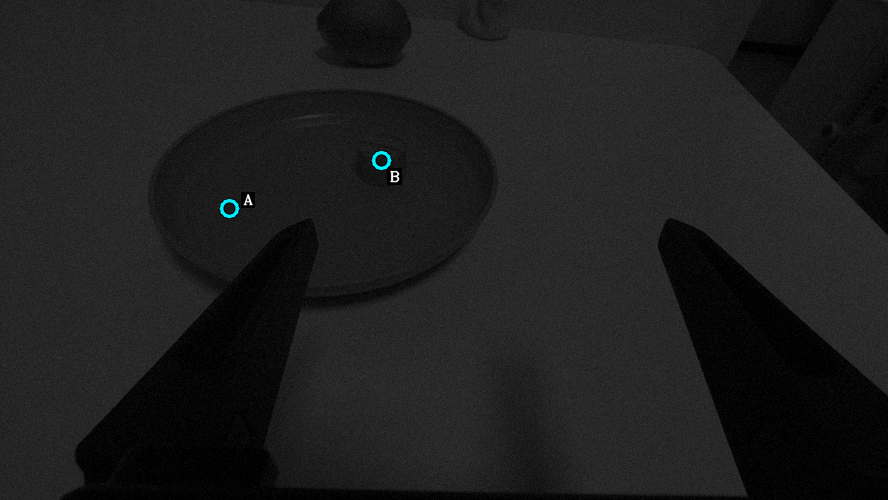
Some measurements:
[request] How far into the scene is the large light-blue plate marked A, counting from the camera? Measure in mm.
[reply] about 267 mm
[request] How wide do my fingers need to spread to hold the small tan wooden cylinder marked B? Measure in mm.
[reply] about 31 mm
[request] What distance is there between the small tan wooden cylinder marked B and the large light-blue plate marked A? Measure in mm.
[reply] about 94 mm
